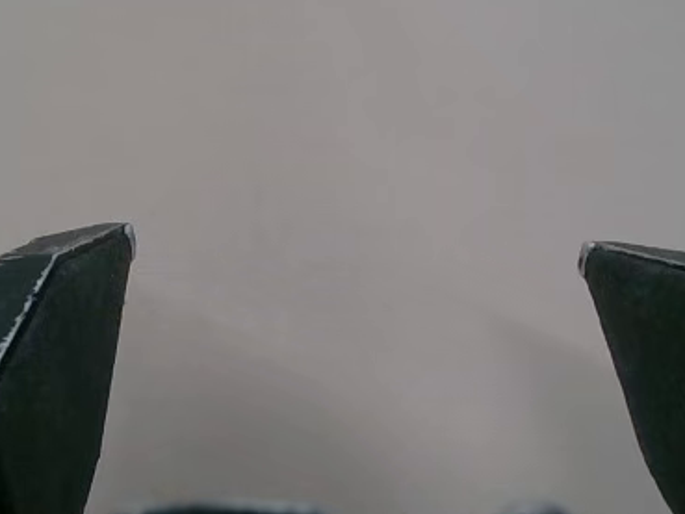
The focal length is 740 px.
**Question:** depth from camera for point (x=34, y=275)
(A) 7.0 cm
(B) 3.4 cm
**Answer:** (A) 7.0 cm

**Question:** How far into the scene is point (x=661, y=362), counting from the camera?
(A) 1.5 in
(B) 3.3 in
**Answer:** (B) 3.3 in

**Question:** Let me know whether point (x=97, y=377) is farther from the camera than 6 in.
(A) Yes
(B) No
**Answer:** (B) No

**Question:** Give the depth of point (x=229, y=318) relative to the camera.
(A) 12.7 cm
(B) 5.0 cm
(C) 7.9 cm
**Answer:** (A) 12.7 cm

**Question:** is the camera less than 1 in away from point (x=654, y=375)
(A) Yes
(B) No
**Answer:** (B) No

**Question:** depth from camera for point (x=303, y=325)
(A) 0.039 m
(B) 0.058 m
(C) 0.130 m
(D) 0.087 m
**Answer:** (C) 0.130 m

